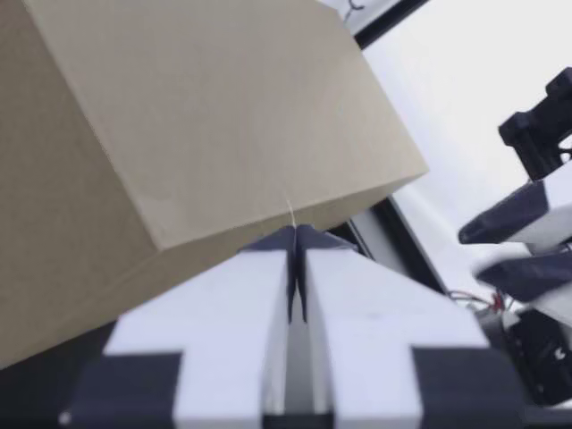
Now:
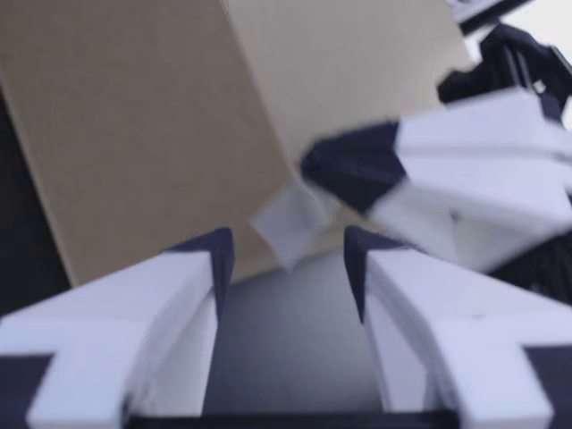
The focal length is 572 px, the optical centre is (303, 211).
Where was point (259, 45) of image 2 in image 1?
[94, 82]
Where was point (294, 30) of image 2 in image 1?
[140, 64]
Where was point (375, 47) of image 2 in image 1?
[245, 69]
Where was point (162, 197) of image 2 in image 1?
[21, 238]
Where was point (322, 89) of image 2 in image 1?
[173, 117]
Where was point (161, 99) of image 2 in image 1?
[7, 144]
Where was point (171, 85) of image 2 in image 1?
[14, 129]
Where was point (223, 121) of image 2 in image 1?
[65, 159]
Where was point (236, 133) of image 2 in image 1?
[78, 169]
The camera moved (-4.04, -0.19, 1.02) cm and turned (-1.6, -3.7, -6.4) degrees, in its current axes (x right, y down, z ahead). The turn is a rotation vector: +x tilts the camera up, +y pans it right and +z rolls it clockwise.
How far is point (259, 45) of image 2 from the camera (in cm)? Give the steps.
Same point in image 1: (94, 82)
Lens distortion: small
With the camera's turn undone = (94, 82) rotated by (1.6, 3.7, 6.4) degrees = (150, 48)
Parallax in x = 150 - 259 = -109 px
Pixels from centre = 150 - 303 = -153 px
Depth = (focal length * move right - pixels from centre * move ahead) / parallax = (572 * (-4.04) - (-153) * 1.02) / (-109) = (-2310.88 - (-156.06)) / (-109) = -2154.82 / (-109) = 19.8 cm
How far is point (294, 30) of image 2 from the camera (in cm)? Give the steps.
Same point in image 1: (140, 64)
Lens distortion: small
With the camera's turn undone = (140, 64) rotated by (1.6, 3.7, 6.4) degrees = (196, 34)
Parallax in x = 196 - 294 = -98 px
Pixels from centre = 196 - 303 = -107 px
Depth = (focal length * move right - pixels from centre * move ahead) / parallax = (572 * (-4.04) - (-107) * 1.02) / (-98) = (-2310.88 - (-109.14)) / (-98) = -2201.74 / (-98) = 22.5 cm
